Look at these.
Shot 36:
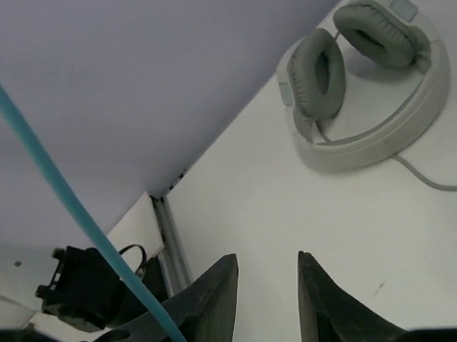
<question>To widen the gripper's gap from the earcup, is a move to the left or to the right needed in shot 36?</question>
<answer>left</answer>
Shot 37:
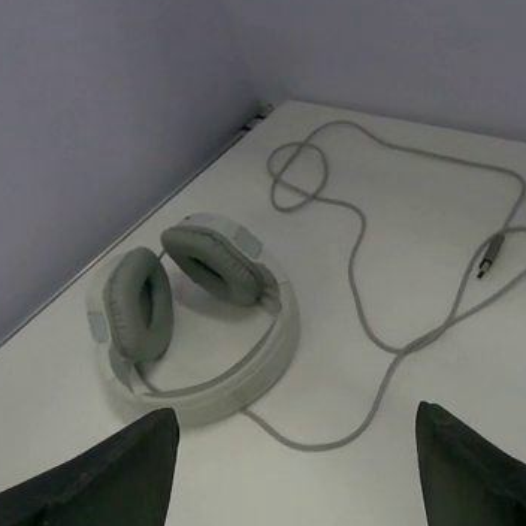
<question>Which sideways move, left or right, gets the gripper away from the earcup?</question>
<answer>right</answer>
